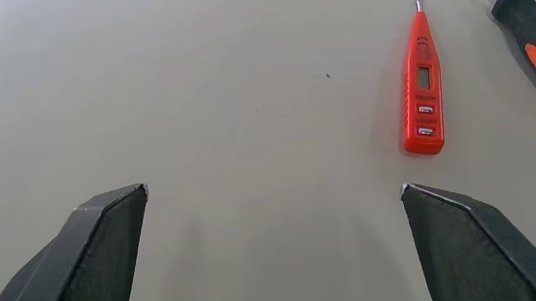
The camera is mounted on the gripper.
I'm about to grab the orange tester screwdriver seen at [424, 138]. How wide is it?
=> 1.5 cm.
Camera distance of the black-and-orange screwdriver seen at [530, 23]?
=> 17.9 cm.
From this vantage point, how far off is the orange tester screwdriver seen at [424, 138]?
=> 15.9 cm.
